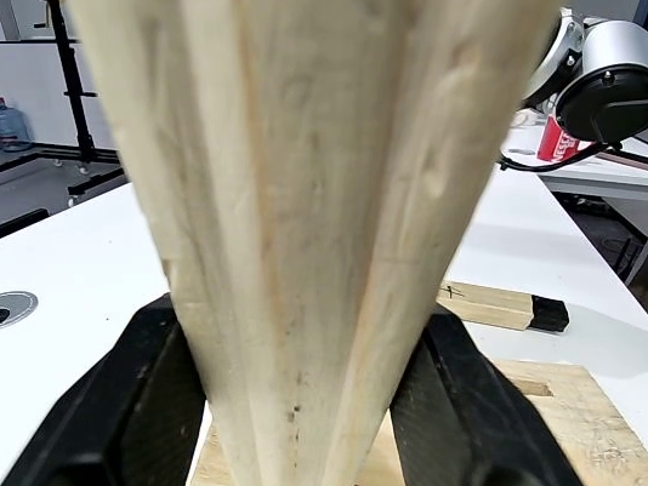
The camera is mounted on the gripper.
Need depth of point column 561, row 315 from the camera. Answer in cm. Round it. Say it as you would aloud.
Thirty-two centimetres

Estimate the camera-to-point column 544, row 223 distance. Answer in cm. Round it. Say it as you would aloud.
Fifty-four centimetres

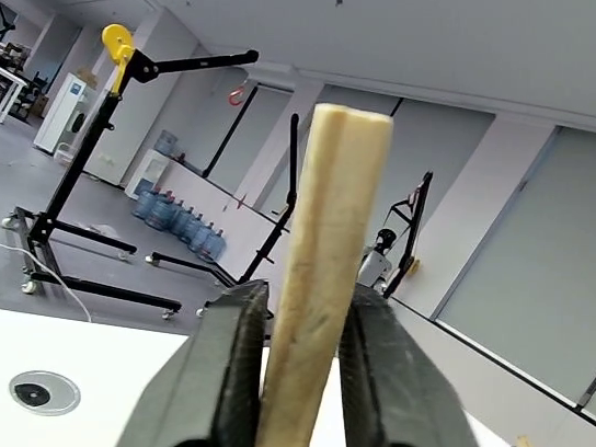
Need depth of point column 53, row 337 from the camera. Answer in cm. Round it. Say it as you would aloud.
Thirty-eight centimetres

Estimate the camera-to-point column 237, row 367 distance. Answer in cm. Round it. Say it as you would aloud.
Six centimetres

